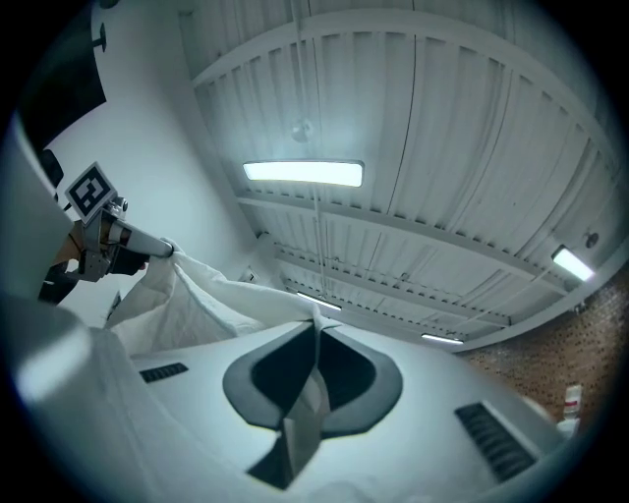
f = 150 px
Q1. Tell me how far into the scene the surface at (308, 186) sits, measured from the camera.
A: 0.28 m
B: 0.91 m
C: 0.51 m
D: 1.62 m
A1. D: 1.62 m

Q2. Tell me how far into the scene the surface at (257, 229) sits, measured from the camera.
A: 1.19 m
B: 2.69 m
C: 1.79 m
A2. B: 2.69 m

Q3. Tell me how far into the scene the surface at (230, 239) sits, measured from the camera.
A: 3.99 m
B: 2.15 m
C: 0.63 m
D: 1.17 m
A3. B: 2.15 m

